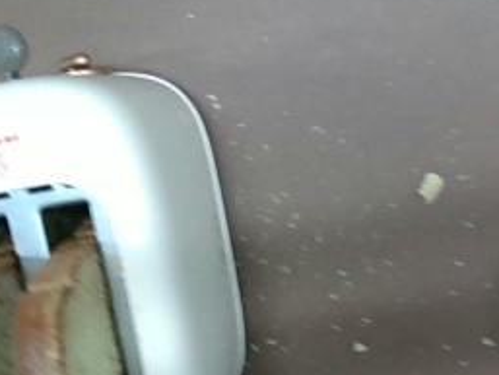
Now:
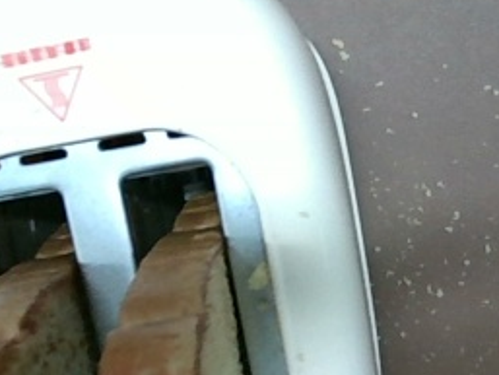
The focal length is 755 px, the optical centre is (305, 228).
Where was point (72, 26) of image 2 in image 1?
[9, 127]
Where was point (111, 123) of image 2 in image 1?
[32, 180]
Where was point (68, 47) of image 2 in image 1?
[7, 139]
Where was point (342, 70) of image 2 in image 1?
[215, 116]
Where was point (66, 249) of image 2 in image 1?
[11, 247]
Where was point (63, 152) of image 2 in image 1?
[7, 194]
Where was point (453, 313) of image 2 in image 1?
[296, 283]
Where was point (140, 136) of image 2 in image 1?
[50, 187]
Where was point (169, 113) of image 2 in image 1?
[63, 175]
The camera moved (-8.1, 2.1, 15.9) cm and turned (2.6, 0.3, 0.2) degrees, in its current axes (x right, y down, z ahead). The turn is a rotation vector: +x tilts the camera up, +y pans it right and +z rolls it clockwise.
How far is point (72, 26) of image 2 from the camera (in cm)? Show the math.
Match in image 1: (9, 127)
Lens distortion: small
Corrected for the turn = (9, 127) rotated by (-2.6, -0.3, -0.2) degrees = (6, 163)
Parallax in y = 163 − 26 = 137 px
Pixels from centre = 163 − 228 = -65 px
Depth = (focal length × move down − pixels from centre × move ahead) / parallax = (755 × 2.1 − (-65) × 15.9) / 137 = (1585.5 − (-1033.5)) / 137 = 2619 / 137 = 19.1 cm
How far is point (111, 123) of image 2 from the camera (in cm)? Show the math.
Match in image 1: (32, 180)
Lens distortion: small
Corrected for the turn = (32, 180) rotated by (-2.6, -0.3, -0.2) degrees = (28, 215)
Parallax in y = 215 − 123 = 92 px
Pixels from centre = 215 − 228 = -13 px
Depth = (focal length × move down − pixels from centre × move ahead) / parallax = (755 × 2.1 − (-13) × 15.9) / 92 = (1585.5 − (-206.7)) / 92 = 1792.2 / 92 = 19.5 cm
